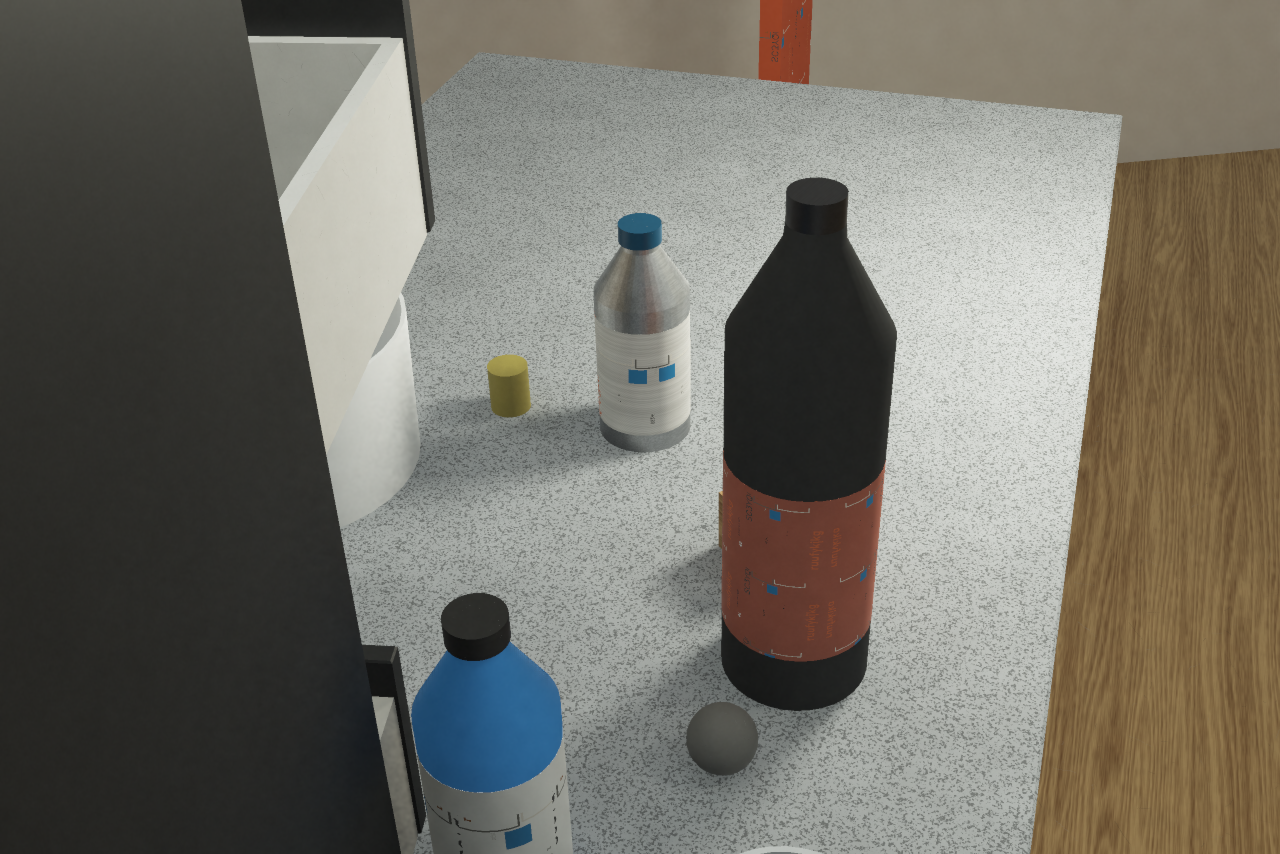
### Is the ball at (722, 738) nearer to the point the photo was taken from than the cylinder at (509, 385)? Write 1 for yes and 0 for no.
1

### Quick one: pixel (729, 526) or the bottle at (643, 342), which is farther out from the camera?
the bottle at (643, 342)

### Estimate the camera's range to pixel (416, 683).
868 millimeters

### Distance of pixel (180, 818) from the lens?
425 millimeters

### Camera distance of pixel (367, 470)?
983 millimeters

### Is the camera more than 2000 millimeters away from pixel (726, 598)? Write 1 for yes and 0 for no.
0

